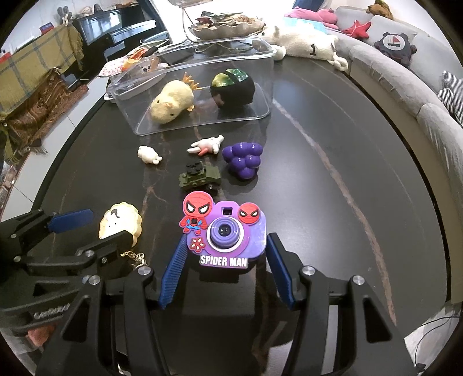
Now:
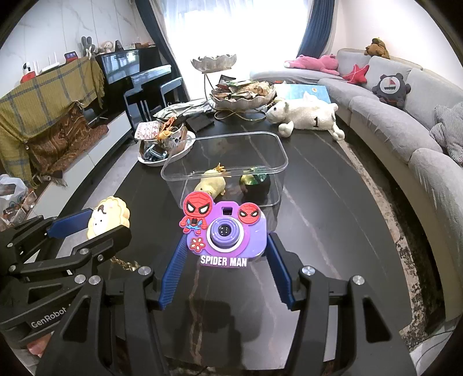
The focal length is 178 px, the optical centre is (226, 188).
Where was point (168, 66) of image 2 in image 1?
[152, 22]
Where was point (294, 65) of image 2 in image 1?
[288, 15]
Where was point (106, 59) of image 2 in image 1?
[84, 23]
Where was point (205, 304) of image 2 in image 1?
hidden
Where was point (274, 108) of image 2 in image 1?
[262, 33]
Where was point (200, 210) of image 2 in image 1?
moved
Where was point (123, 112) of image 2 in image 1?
hidden
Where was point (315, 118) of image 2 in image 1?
[312, 44]
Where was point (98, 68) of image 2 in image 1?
[76, 32]
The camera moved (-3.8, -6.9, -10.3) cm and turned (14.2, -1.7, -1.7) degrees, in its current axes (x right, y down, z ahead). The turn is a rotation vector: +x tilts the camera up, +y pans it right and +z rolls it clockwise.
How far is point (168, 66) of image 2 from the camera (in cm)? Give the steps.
Match in image 1: (152, 22)
Lens distortion: too large to triangulate
Estimated depth ≈ 205.3 cm
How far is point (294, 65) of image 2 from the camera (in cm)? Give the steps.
Match in image 1: (288, 15)
Lens distortion: too large to triangulate
Estimated depth ≈ 181.6 cm
